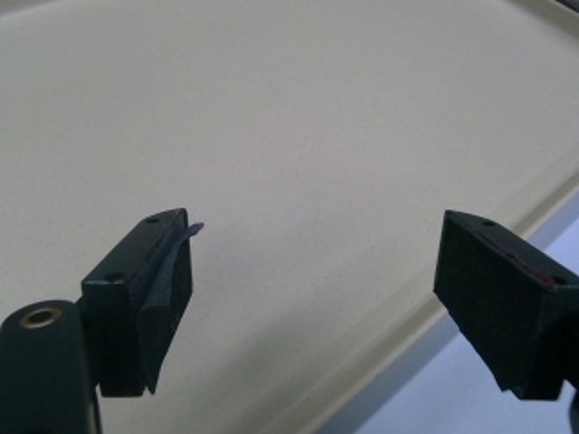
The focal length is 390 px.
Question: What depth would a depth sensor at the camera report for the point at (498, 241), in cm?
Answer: roughly 8.5 cm

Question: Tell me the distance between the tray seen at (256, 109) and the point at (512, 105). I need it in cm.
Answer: roughly 16.9 cm

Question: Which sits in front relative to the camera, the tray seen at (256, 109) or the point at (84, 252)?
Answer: the point at (84, 252)

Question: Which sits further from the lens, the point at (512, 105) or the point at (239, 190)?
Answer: the point at (512, 105)

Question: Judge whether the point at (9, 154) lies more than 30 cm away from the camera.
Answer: no

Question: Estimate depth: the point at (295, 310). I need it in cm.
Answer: roughly 18.9 cm

